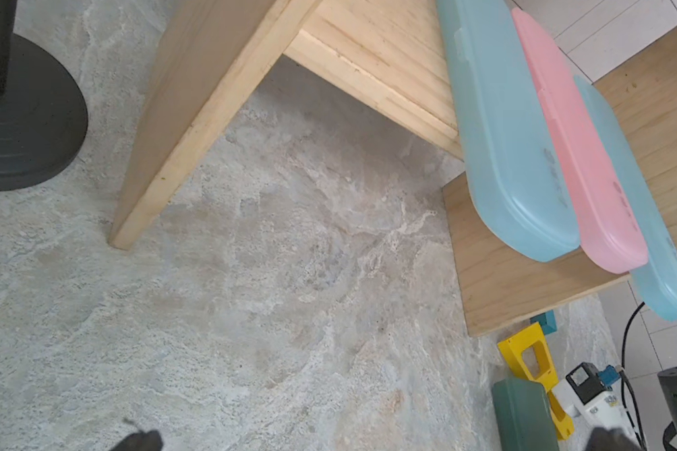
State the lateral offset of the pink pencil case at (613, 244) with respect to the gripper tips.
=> Close to 14.3 centimetres right.
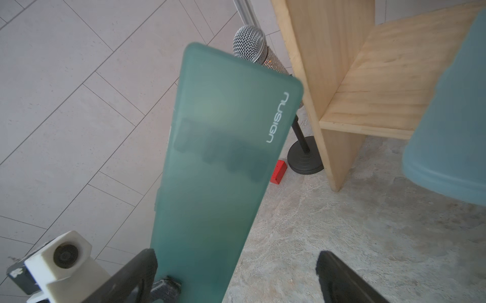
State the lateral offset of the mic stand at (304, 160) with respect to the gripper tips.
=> Close to 18.1 centimetres right.
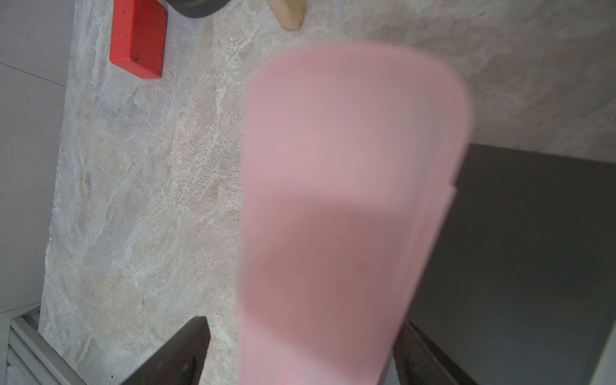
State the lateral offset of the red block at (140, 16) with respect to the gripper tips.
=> Close to 13.8 centimetres left.
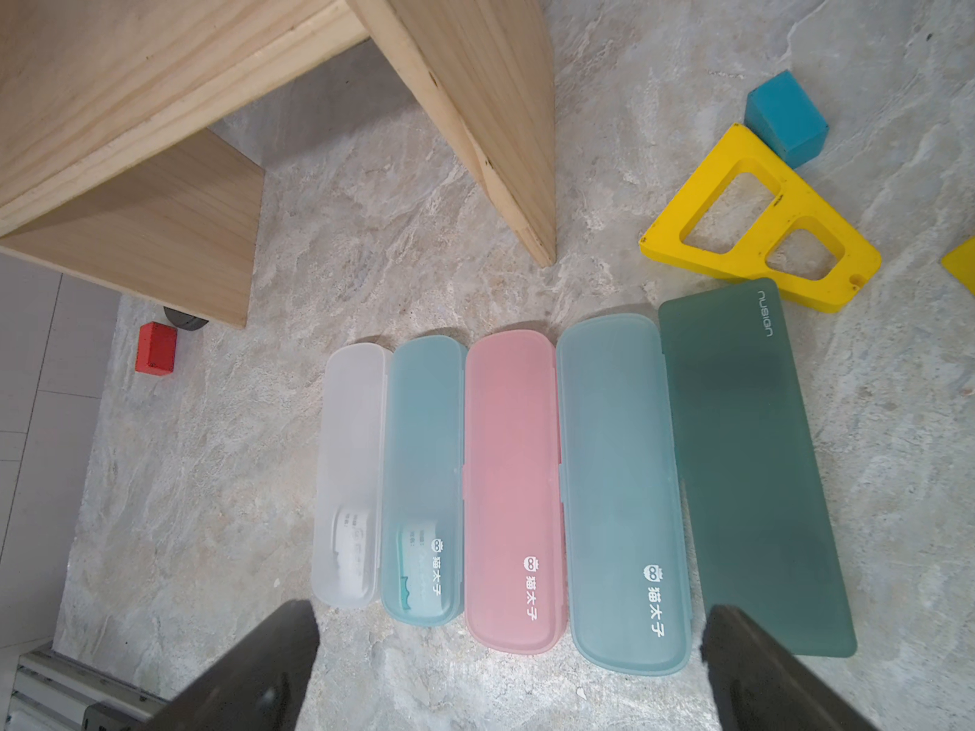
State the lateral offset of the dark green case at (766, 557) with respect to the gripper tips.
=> Close to 14.4 centimetres right.
